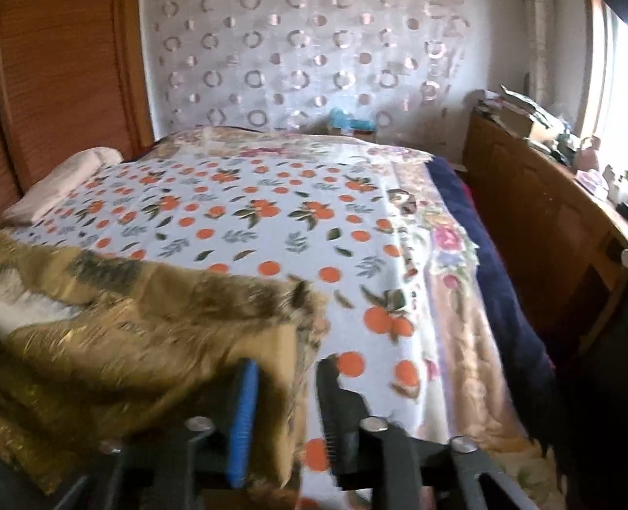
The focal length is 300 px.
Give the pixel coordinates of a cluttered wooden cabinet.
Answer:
[545,224]

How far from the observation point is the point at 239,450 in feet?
0.205

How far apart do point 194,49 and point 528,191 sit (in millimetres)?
2260

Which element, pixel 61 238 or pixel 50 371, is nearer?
pixel 50 371

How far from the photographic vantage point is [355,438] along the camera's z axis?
0.068 m

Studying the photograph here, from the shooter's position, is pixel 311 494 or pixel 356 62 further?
pixel 356 62

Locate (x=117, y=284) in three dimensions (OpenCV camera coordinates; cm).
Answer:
(-17.9, 2.3, 23.4)

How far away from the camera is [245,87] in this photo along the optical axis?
1.886 metres

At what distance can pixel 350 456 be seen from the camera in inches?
2.47

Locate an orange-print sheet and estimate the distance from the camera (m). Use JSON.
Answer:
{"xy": [239, 214], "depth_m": 0.363}

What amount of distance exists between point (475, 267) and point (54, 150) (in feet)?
4.685

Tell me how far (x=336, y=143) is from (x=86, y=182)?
116.3 cm

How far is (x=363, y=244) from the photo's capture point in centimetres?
30.8

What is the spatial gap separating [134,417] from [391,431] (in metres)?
0.104

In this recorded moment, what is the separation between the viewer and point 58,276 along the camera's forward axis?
0.780 ft

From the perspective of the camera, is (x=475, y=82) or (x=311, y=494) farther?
(x=475, y=82)

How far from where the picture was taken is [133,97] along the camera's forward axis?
1145mm

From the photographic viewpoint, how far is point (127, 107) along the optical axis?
1132 mm

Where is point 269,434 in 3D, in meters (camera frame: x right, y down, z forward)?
(-0.016, 0.068, 0.100)
